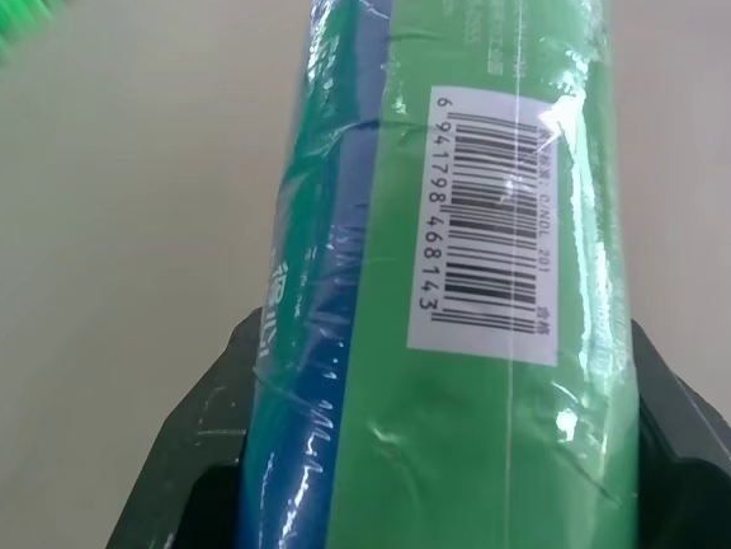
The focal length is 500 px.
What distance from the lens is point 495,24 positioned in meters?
0.063

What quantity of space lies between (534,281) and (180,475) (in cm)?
4.7

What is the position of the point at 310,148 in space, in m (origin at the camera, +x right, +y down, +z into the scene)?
(-0.007, -0.016, 0.065)

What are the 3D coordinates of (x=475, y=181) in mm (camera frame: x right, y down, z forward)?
(13, -11, 59)

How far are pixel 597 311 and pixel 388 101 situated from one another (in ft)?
0.117

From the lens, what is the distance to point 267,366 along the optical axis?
62 mm

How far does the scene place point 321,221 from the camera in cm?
6.1

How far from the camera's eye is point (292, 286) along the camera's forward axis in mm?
61

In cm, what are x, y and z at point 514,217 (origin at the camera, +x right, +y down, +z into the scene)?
(1.7, -0.7, 5.8)

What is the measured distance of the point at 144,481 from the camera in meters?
0.061

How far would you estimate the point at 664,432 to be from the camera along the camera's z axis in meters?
0.060

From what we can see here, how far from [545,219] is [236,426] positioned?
4.6 centimetres

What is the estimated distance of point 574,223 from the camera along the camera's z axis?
60 mm

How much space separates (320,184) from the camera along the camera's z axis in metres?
0.062

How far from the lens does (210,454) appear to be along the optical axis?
2.39 inches

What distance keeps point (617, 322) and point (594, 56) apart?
0.037 meters

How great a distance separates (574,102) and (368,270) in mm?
35
